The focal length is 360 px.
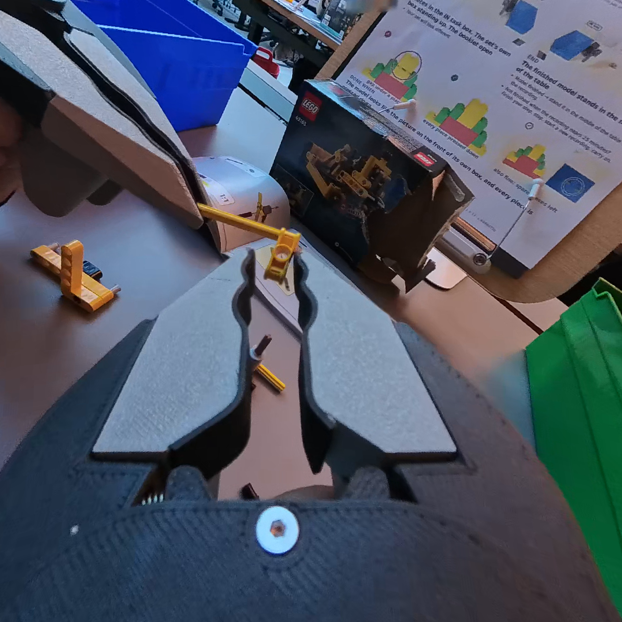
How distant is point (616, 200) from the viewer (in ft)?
1.13

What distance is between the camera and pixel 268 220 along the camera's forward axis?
32.2cm

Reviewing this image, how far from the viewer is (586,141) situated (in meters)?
0.34

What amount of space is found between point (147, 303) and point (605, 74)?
443mm

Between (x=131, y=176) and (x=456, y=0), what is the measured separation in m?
0.41

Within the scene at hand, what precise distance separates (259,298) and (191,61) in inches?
9.59

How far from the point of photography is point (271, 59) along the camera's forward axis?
2.81m

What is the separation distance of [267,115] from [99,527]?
621mm

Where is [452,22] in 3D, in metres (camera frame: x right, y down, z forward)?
(0.141, -0.296, 0.356)

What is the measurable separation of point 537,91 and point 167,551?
1.478 feet

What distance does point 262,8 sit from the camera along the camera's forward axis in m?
1.89

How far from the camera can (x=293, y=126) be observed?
331 millimetres

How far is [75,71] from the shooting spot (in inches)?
4.69

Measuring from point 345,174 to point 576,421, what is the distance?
0.891ft

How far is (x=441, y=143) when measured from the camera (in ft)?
1.21

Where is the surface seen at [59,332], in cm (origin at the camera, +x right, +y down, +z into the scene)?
(-13.8, 1.1, 18.1)

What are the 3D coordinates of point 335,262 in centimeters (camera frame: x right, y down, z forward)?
(2.2, -5.2, 36.5)

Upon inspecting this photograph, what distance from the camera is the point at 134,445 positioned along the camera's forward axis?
0.208 ft
